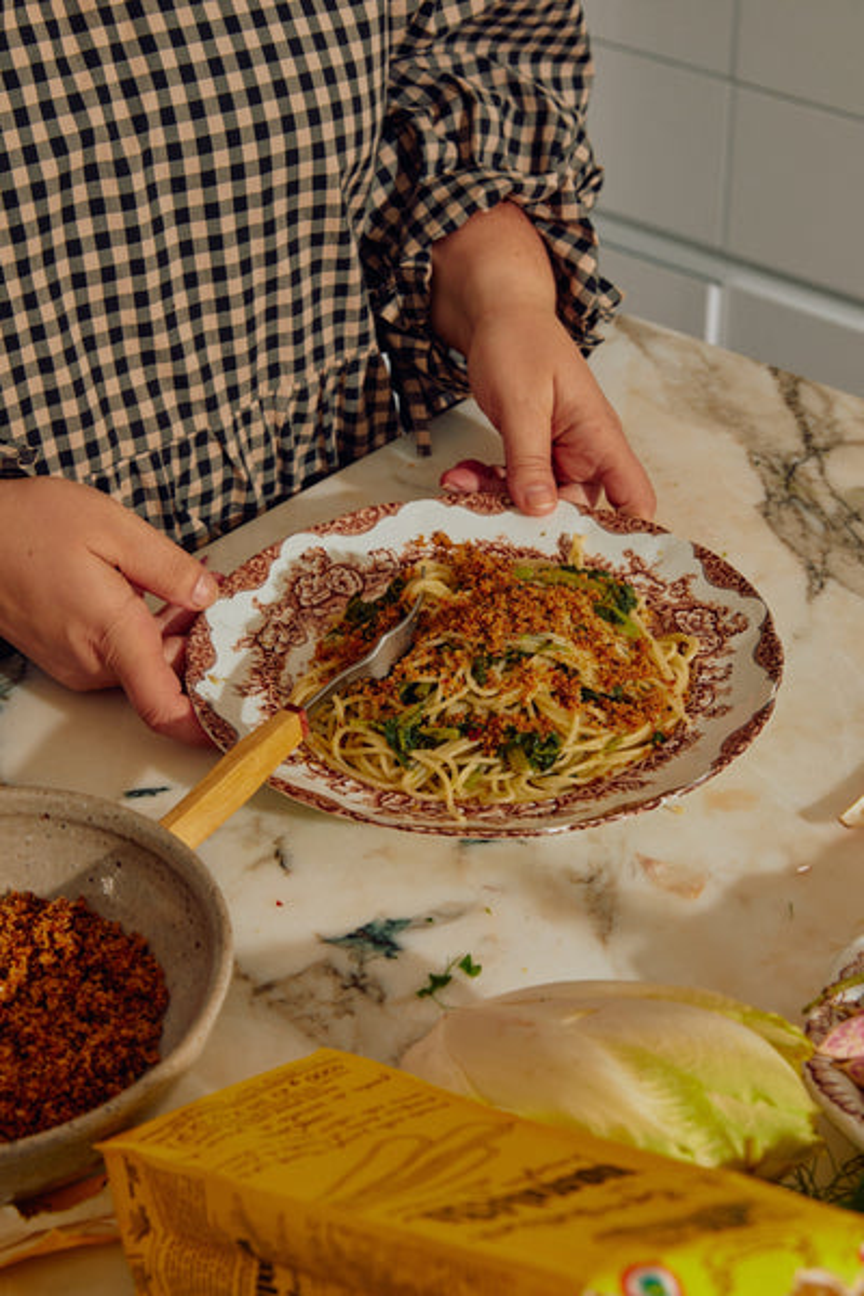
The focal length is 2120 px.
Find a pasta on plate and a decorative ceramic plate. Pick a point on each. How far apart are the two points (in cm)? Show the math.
Pasta on plate: pixel (500, 681), depth ≈ 92.9 cm
Decorative ceramic plate: pixel (392, 538), depth ≈ 102.0 cm
Difference in the image plane ≈ 8.3 cm
Depth difference = 102.0 - 92.9 = 9.1 cm
Straight-line distance = √(difference in the image plane² + depth difference²) = √(8.3² + 9.1²) = 12.3 cm
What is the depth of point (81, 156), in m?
0.958
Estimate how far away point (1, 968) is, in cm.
77.0
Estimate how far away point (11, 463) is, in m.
0.949
